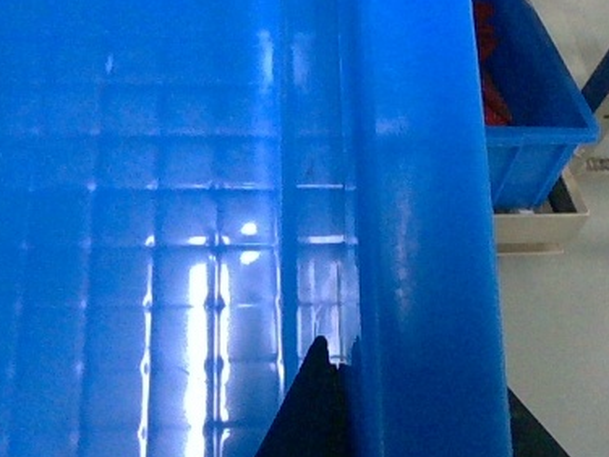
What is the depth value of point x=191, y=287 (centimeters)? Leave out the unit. 23.1
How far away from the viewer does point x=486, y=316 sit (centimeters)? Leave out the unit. 7.1
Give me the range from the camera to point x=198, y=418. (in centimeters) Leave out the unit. 22.0
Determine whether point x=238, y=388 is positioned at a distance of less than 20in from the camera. yes
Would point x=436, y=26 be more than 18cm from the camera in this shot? no
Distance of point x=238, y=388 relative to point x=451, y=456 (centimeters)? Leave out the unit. 16.1
